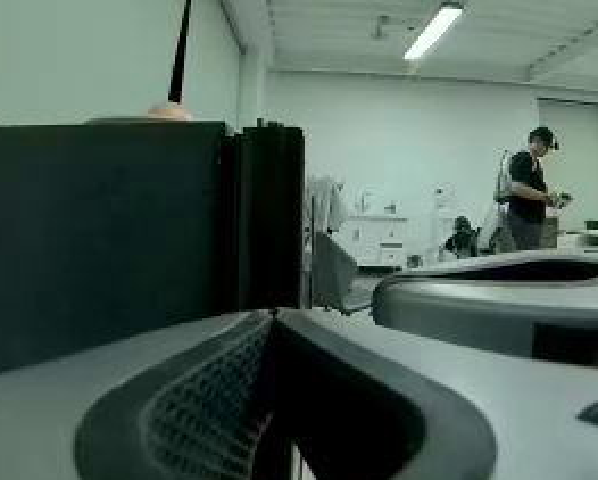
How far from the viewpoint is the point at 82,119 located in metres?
0.982

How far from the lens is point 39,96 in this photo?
747mm

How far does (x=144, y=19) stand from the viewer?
123.8 cm

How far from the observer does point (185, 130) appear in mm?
188

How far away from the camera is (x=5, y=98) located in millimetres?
626

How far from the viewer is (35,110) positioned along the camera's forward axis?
0.743 metres

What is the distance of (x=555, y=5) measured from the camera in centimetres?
261.3

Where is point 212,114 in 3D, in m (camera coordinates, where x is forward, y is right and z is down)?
(2.622, -0.713, -1.008)

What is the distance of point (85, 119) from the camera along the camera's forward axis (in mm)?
996

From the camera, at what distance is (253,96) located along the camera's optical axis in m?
3.575
